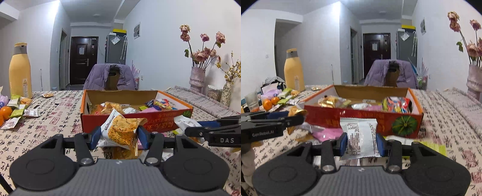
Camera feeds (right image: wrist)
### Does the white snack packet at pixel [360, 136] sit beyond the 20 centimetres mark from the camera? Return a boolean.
False

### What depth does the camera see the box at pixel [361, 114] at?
About 24.9 centimetres

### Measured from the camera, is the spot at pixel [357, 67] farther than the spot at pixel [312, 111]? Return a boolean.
True

